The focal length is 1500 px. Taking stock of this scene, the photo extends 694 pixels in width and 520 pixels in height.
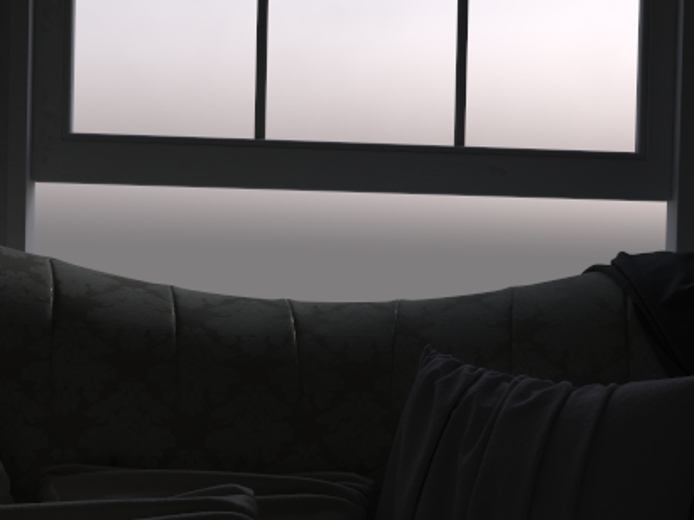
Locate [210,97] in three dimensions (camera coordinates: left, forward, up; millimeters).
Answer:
(287, 3231, 345)

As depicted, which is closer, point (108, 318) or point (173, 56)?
point (108, 318)

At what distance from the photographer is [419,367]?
251 centimetres

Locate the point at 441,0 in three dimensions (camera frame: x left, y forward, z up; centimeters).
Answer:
(-21, 324, 56)

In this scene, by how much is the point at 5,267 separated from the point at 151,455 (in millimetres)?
426

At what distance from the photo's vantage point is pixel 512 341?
263cm

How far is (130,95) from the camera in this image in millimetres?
3225

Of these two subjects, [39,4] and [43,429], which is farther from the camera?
[39,4]

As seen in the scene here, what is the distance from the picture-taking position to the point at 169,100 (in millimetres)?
3229

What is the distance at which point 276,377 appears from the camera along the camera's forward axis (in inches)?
102

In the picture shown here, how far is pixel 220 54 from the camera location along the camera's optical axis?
3.23m

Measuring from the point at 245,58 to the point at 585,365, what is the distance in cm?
109

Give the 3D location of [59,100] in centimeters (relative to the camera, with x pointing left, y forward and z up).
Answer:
(59, 320, 33)

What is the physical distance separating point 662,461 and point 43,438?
1.02 metres

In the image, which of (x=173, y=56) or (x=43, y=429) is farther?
(x=173, y=56)

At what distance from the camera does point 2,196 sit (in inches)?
124

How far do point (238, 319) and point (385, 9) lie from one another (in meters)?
0.90

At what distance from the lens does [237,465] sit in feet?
8.37

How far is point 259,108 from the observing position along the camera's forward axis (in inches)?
127

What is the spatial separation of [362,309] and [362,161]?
1.86 feet

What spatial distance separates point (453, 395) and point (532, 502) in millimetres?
255
